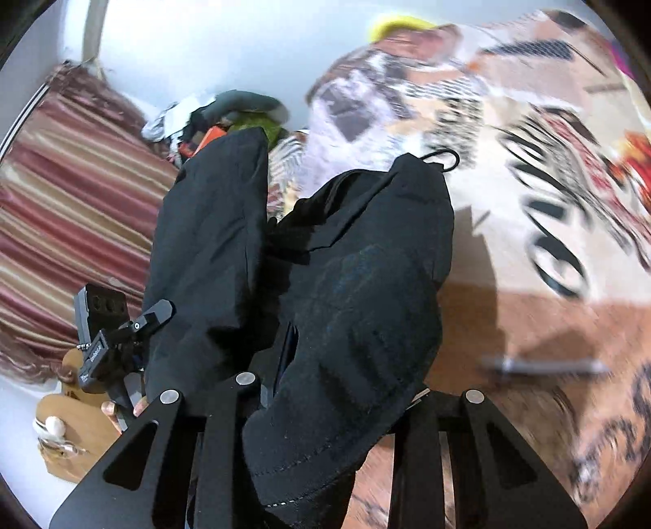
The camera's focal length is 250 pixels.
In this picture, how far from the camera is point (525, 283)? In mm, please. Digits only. 143
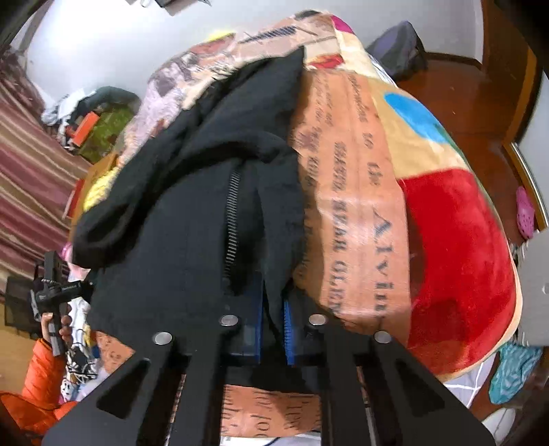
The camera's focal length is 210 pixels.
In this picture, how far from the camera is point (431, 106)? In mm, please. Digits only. 758
